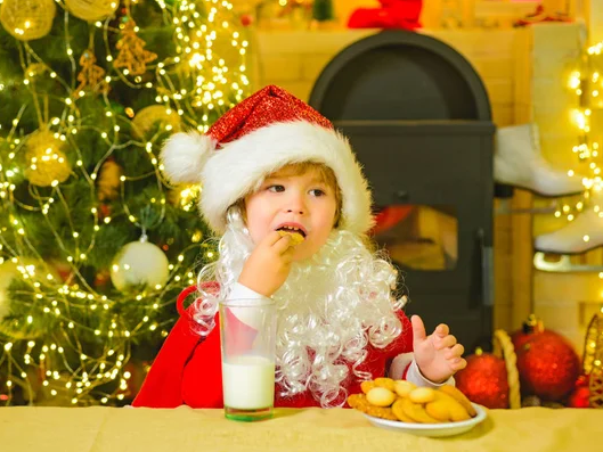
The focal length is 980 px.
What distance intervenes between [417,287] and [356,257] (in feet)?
4.74

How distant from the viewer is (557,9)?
3576 mm

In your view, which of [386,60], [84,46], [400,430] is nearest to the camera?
[400,430]

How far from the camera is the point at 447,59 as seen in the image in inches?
122

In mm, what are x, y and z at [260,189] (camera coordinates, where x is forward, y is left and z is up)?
(1516, 64, 57)

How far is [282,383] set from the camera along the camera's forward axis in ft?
4.97

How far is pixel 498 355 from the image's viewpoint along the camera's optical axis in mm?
3038

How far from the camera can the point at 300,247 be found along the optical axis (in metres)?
1.49

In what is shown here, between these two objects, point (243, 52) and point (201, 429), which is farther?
point (243, 52)

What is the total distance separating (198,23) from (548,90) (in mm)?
1247

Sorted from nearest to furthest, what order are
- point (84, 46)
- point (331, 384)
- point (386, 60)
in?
point (331, 384), point (84, 46), point (386, 60)

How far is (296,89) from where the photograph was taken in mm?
3522

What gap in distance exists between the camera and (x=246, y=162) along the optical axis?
1.51m

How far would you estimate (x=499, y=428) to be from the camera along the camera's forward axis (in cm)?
105

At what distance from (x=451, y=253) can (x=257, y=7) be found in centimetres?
120

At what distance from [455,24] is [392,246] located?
94 cm

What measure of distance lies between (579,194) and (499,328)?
2.46 ft

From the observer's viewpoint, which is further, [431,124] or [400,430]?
[431,124]

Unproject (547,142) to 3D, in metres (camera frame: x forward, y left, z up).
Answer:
(3.29, -0.83, 0.28)

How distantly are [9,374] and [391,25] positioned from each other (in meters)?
1.63

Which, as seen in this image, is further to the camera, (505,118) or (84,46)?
(505,118)

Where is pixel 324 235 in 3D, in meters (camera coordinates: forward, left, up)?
(1.50, -0.04, -0.01)

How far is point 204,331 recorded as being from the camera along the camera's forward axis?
60.2 inches
